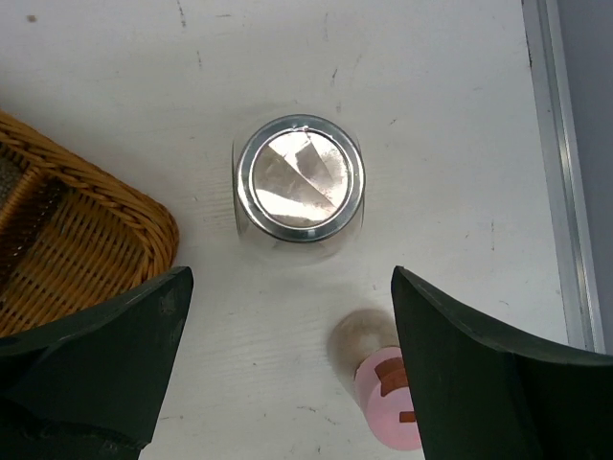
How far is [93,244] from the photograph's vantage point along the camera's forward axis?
0.927 feet

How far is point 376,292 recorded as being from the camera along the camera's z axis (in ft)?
1.01

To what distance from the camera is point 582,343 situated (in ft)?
1.08

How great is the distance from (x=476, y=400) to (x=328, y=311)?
231mm

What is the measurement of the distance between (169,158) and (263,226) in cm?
14.0

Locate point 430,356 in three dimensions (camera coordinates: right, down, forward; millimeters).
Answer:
(35, 34, 105)

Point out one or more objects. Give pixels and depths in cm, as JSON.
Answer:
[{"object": "small pink-capped bottle", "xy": [393, 397], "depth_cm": 20.0}]

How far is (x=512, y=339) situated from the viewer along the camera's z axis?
0.08 meters

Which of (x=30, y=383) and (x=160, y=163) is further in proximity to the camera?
(x=160, y=163)

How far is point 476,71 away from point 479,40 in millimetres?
25

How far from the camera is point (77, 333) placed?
83 millimetres

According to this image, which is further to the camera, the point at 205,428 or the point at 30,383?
the point at 205,428

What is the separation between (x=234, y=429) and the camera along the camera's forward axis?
304 millimetres

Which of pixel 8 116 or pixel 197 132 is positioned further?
pixel 197 132

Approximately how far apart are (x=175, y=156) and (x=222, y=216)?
0.193ft

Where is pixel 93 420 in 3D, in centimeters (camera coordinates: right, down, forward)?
(-4.8, 4.2, 8.3)

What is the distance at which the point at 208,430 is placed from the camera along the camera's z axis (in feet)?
0.99

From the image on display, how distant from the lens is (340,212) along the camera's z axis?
0.655 ft
